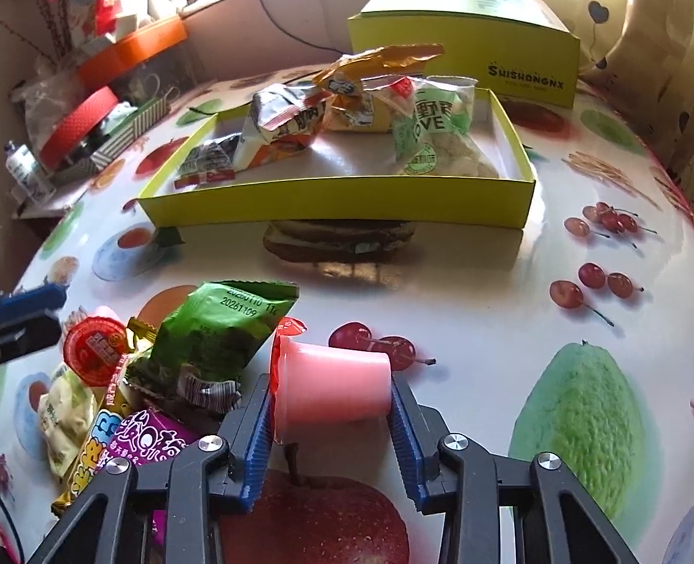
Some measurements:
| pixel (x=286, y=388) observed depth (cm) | 9.9 |
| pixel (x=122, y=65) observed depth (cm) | 44.1 |
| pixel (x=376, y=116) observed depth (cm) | 22.0 |
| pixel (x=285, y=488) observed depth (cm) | 10.8 |
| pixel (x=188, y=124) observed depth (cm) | 40.6 |
